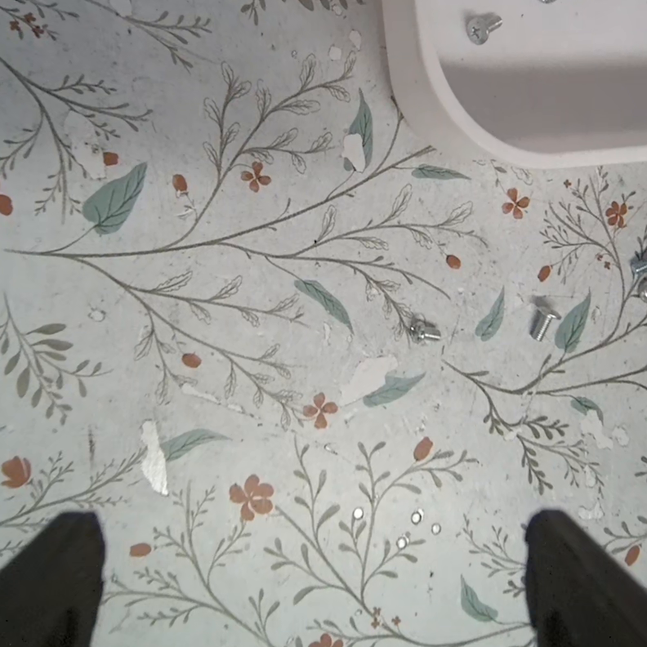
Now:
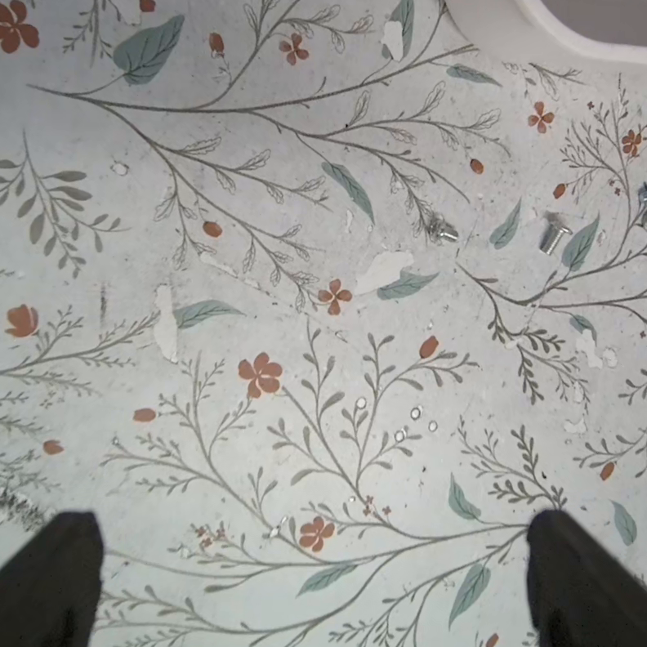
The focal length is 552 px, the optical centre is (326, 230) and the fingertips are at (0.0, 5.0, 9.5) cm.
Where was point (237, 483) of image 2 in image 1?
[238, 608]
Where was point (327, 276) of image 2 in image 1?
[310, 391]
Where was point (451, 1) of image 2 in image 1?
[406, 107]
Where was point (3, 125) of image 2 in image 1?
out of view
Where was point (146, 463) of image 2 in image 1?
[146, 597]
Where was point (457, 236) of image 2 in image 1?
[440, 334]
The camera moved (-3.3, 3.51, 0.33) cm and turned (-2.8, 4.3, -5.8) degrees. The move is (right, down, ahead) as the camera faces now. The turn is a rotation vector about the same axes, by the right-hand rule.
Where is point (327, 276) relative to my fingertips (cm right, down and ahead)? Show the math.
In image 1: (310, 391)
Lens distortion: small, but non-square pixels can throw off triangulation
Depth ≈ 25.0 cm
Right of the camera = (x − centre x) × depth ÷ focal length = (327 − 326) × 25.0 ÷ 552 = 0.0 cm
Down from the camera = (y − centre y) × depth ÷ focal length = (276 − 230) × 25.0 ÷ 552 = 2.1 cm
Offset = (right, down, depth) − fingertips = (0.0, 2.1, 25.0) − (0.0, 5.0, 9.5) = (0.0, -2.9, 15.5) cm
Between the fingers? no
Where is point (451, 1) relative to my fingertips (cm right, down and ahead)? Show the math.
In image 1: (406, 107)
Lens distortion: small
Corrected for the turn = (406, 107) rotated by (2.8, -4.3, 5.8) degrees = (378, 86)
Shift in y = 86 − 1 = 85 px
Pixels from centre = 86 − 230 = -144 px
Depth = (focal length × move down − pixels from centre × move ahead) ÷ shift = (552 × 3.51 − (-144) × 0.33) ÷ 85 = (1937.52 − (-47.52)) ÷ 85 = 1985.04 ÷ 85 = 23.4 cm
Right of the camera ≈ 5.3 cm
Down from the camera ≈ -9.1 cm
Offset = (right, down, depth) − fingertips = (5.3, -9.1, 23.4) − (0.0, 5.0, 9.5) = (5.3, -14.1, 13.9) cm
Between the fingers? no
